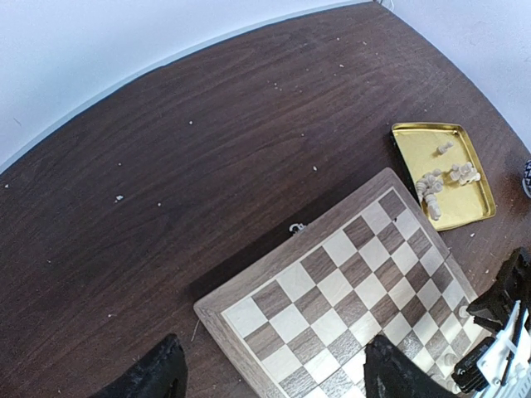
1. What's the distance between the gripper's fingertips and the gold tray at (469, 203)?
About 43.0 cm from the gold tray at (469, 203).
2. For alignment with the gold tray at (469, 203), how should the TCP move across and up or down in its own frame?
You'd move 31.4 cm to the right and 6.3 cm down.
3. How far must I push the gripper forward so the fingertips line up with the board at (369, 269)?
Approx. 17.6 cm.
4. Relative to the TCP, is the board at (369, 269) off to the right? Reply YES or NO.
YES
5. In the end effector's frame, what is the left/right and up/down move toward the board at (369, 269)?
To line the gripper up with the board at (369, 269) in its own frame, it should move 10.4 cm to the right and 9.6 cm down.
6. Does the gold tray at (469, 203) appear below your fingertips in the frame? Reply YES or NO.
NO.
